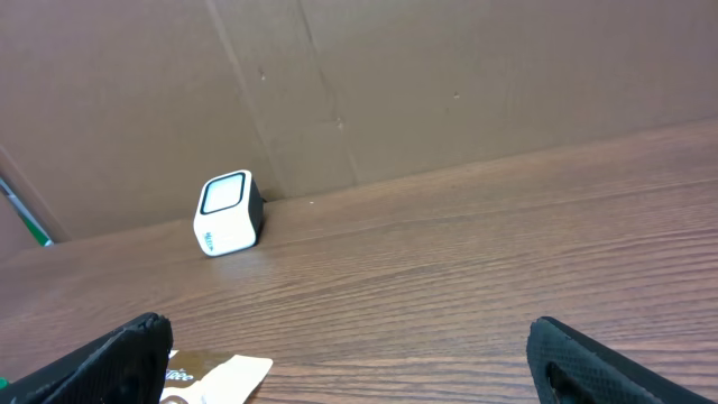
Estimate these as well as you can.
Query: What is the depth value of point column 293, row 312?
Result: 0.398 m.
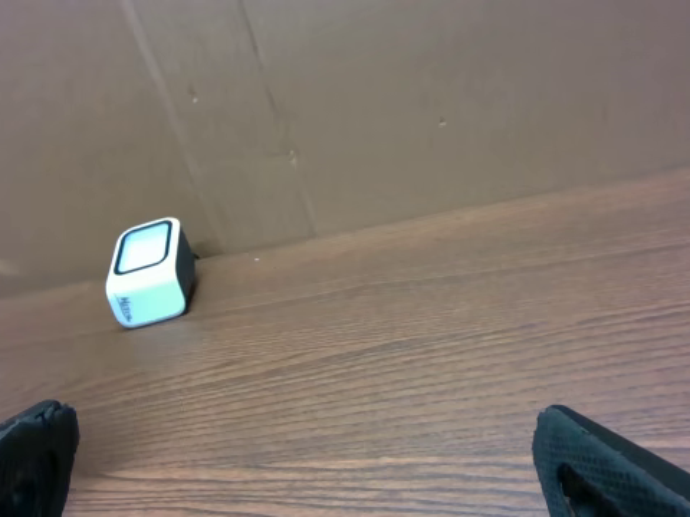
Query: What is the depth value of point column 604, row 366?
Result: 0.332 m.
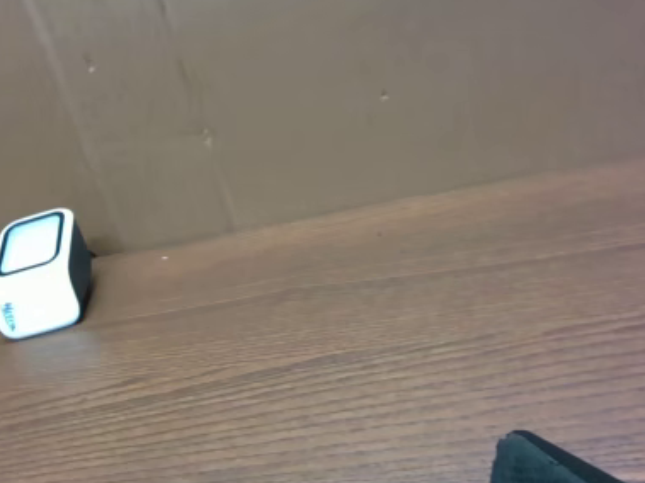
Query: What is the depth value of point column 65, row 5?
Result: 0.546 m.
